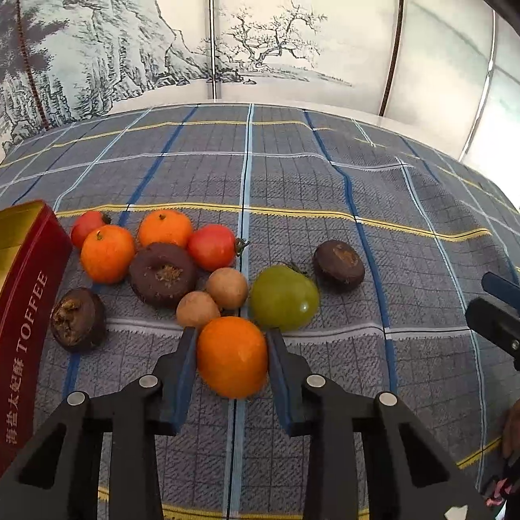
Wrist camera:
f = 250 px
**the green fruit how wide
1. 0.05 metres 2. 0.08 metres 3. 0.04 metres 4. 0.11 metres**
3

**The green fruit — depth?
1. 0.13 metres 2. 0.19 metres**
1

